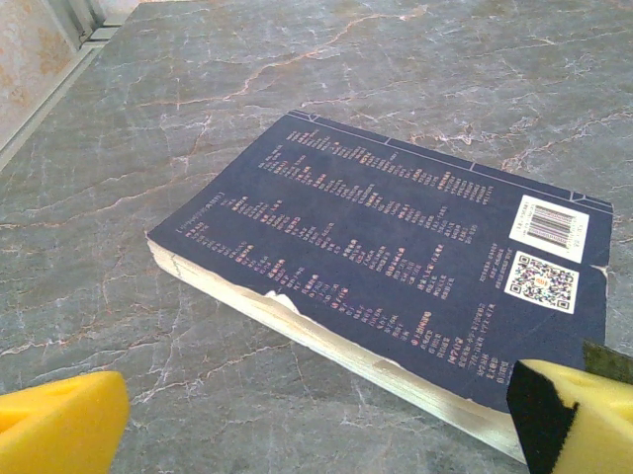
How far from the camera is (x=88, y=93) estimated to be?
30.3 cm

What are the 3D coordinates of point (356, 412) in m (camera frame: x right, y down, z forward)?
(0.017, 0.067, 0.148)

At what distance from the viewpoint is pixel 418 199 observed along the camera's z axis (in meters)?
0.19

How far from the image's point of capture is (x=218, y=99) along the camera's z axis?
0.28 meters

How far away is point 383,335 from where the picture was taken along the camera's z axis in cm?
14.2

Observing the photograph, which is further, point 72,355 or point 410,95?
point 410,95

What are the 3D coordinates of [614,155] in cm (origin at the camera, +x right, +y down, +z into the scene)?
(17.0, -4.6, 21.7)

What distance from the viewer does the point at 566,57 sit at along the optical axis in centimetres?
27.8

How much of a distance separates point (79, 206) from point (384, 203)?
0.578 ft

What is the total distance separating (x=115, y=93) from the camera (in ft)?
0.98

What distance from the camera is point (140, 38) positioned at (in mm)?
353

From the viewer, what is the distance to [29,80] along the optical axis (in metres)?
0.37

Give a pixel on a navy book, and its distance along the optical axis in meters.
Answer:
(396, 247), 0.171 meters

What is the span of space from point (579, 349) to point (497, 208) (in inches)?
2.89

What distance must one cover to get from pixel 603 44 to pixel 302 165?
0.831ft

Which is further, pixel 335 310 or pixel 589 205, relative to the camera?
pixel 589 205

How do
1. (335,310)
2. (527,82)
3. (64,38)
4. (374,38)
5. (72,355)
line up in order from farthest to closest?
(64,38)
(374,38)
(527,82)
(72,355)
(335,310)

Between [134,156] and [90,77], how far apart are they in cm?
12.5
